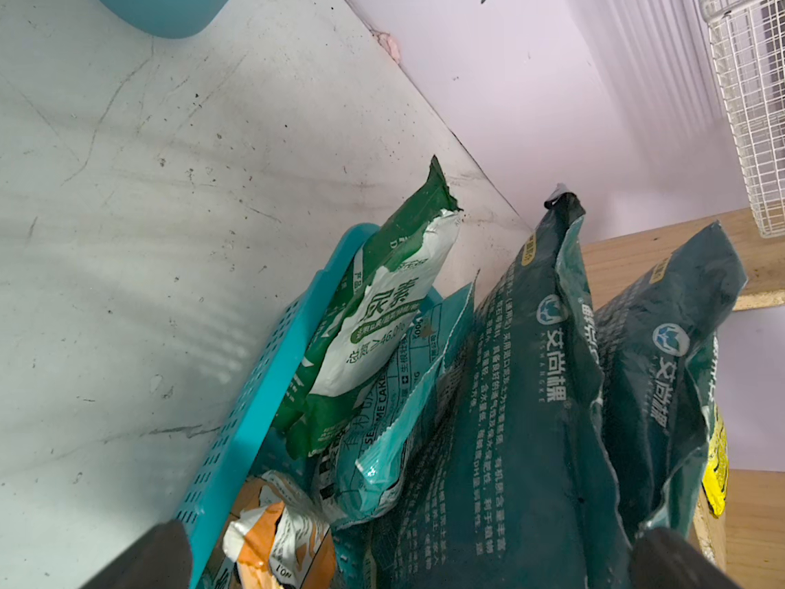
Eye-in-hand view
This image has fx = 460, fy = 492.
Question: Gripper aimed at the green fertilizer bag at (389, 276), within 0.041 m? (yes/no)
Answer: yes

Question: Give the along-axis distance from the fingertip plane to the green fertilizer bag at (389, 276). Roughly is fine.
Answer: The green fertilizer bag at (389, 276) is 0.15 m ahead.

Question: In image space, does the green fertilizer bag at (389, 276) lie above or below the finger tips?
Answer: The green fertilizer bag at (389, 276) appears above the finger tips in the photo.

